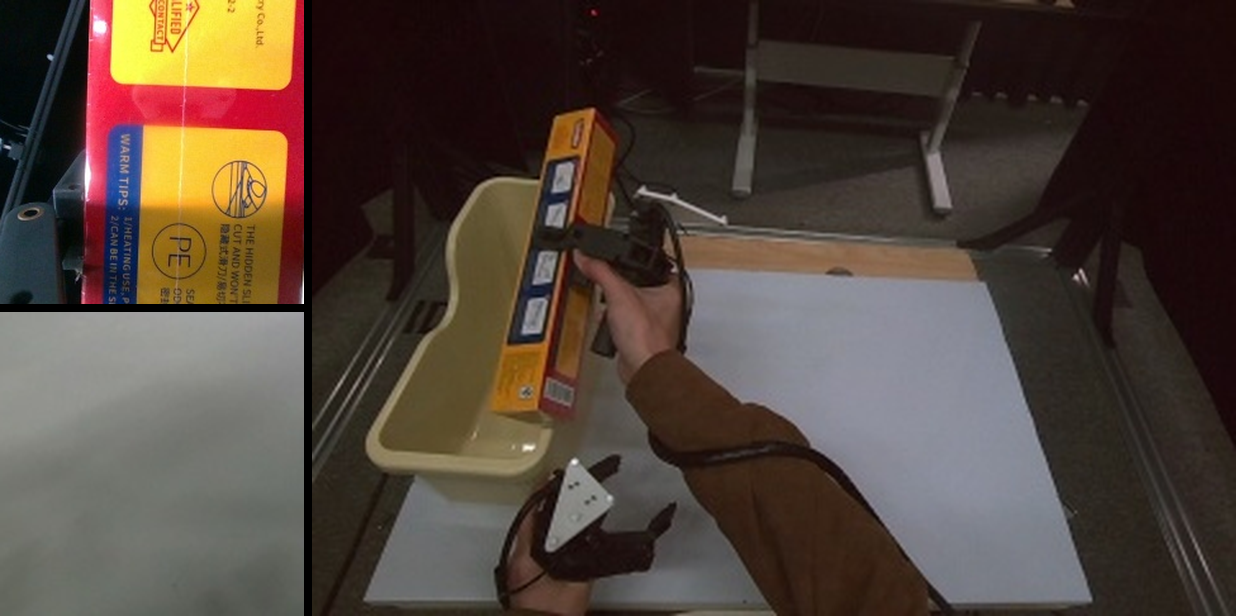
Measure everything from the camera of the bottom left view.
The nearer to the camera, of the bare white sheet at pixel 170,362 and the spot at pixel 295,458, is the spot at pixel 295,458.
Seen from the camera, the spot at pixel 152,335 lies at a depth of 28.4 cm.
The camera sees the spot at pixel 64,567 at a depth of 18.1 cm.
The spot at pixel 160,489 has a depth from the camera of 20.8 cm.
The distance from the camera to the spot at pixel 278,455 is 22.7 cm.
